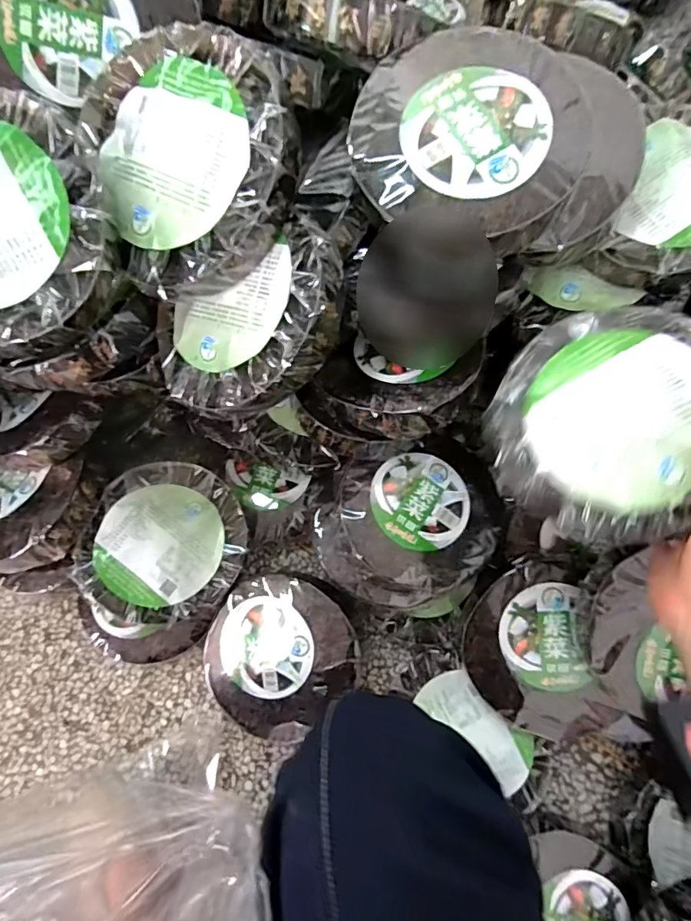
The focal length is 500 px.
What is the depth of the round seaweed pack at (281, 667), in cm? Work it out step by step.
Edge pixels: (283, 574), (283, 740)
Real span ≈ 20.5 cm
Span in pixels = 740 - 574 = 166 px
Depth = focal length × real span / span in pixels = 500 × 20.5 / 166 = 61.7 cm
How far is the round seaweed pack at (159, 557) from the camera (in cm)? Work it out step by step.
Edge pixels: (76, 546), (248, 546)
Real span ≈ 21.8 cm
Span in pixels = 248 - 76 = 172 px
Depth = focal length × real span / span in pixels = 500 × 21.8 / 172 = 63.4 cm
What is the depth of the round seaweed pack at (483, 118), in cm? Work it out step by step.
Edge pixels: (347, 134), (591, 134)
Real span ≈ 20.8 cm
Span in pixels = 591 - 347 = 244 px
Depth = focal length × real span / span in pixels = 500 × 20.8 / 244 = 42.6 cm
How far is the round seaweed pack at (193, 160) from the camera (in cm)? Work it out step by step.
Edge pixels: (175, 22), (175, 302)
Real span ≈ 24.0 cm
Span in pixels = 302 - 22 = 280 px
Depth = focal length × real span / span in pixels = 500 × 24.0 / 280 = 42.9 cm
